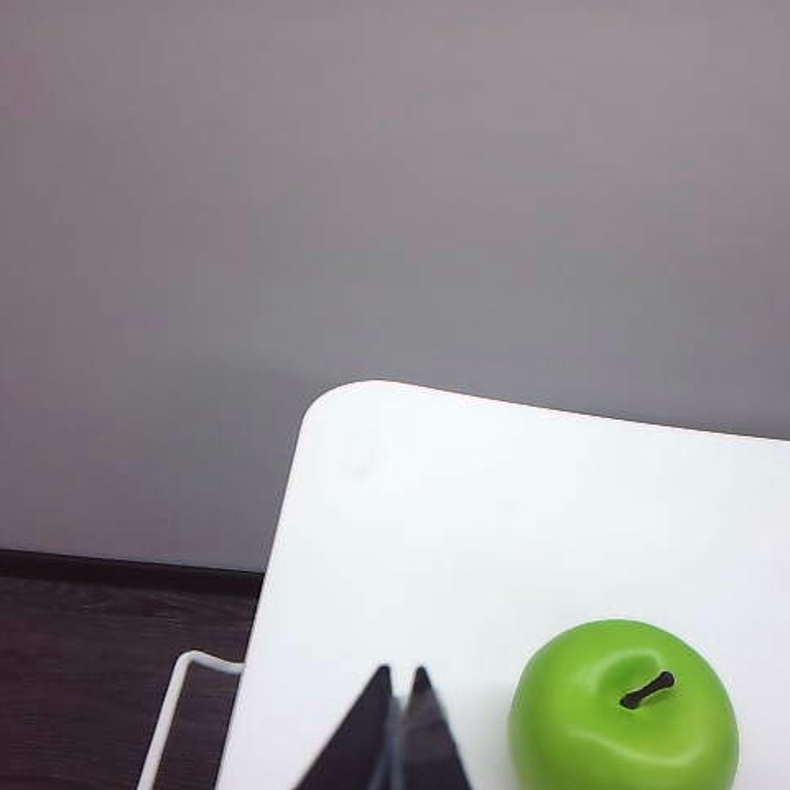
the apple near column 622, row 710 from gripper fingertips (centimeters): 18.0
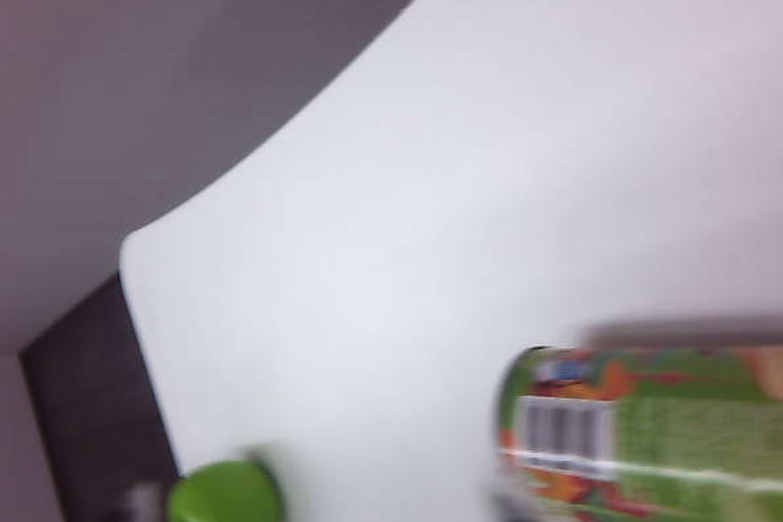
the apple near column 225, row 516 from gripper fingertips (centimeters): 36.6
